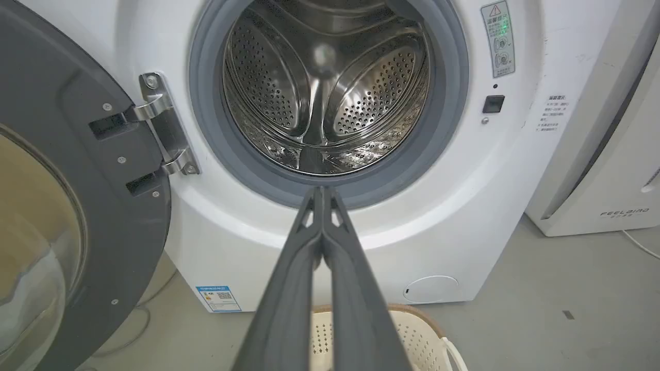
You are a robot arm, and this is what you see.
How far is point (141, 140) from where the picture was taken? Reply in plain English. It's about 27.8 centimetres away.
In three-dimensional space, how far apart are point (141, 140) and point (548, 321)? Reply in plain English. Around 83.3 centimetres.
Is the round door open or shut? The round door is open.
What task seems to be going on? Loading or unloading laundry.
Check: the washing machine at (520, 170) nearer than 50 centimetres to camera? Yes.
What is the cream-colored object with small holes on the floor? It looks like a plastic laundry basket.
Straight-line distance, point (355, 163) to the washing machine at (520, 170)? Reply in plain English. It's about 25.6 centimetres.
